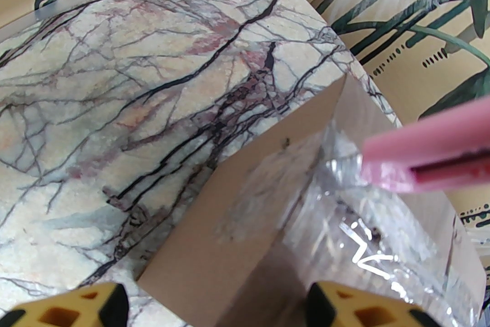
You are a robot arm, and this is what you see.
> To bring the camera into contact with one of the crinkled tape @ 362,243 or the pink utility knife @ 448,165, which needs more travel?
the crinkled tape
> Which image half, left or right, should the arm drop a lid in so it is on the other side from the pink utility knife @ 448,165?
left
